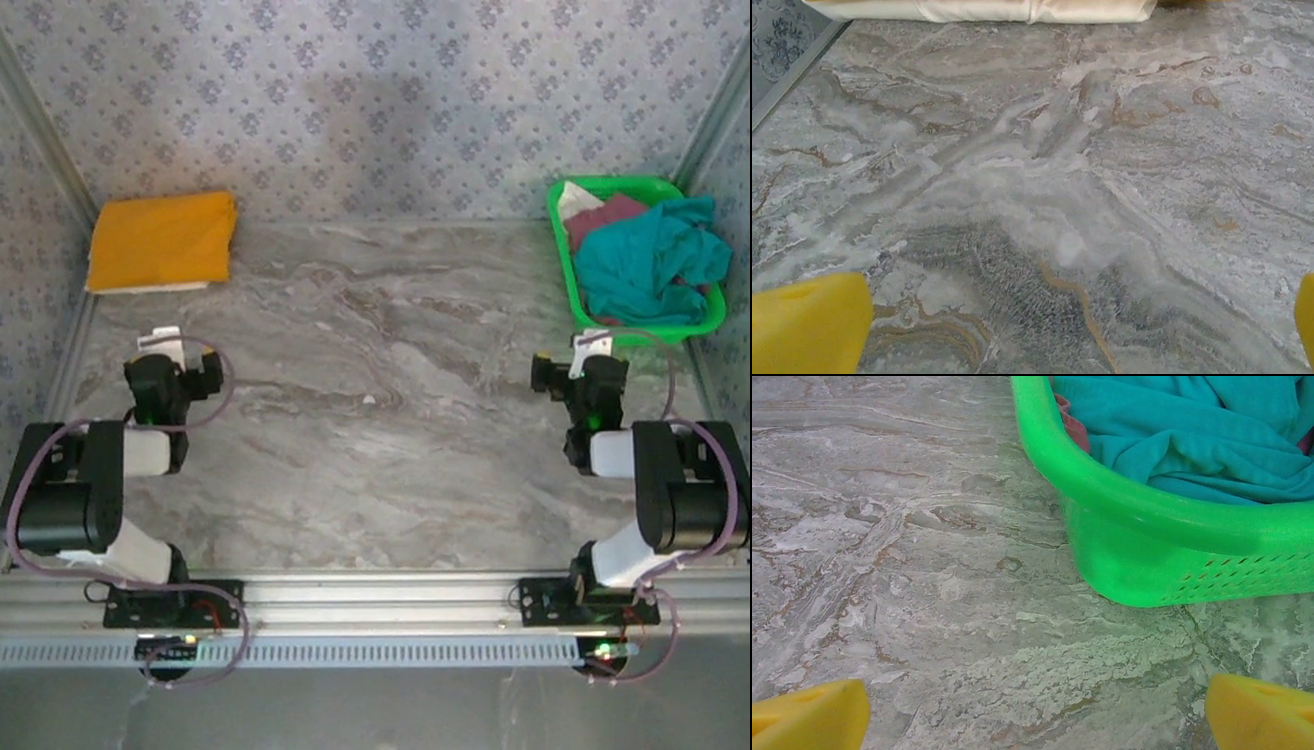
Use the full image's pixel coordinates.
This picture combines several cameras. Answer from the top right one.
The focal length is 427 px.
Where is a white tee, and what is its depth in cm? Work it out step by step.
Location: (983, 9)
Endpoints: (812, 8), (1153, 9)
Apparent size = sqrt((1153 - 812)^2 + (9 - 8)^2) = 341 px
Real size: about 23.2 cm
Depth = focal length * real size / apparent size = 427 * 23.2 / 341 = 29.1 cm
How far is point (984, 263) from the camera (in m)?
0.172
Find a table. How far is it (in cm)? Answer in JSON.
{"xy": [1179, 203], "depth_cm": 18.4}
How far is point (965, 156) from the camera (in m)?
0.208
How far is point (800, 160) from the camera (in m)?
0.214
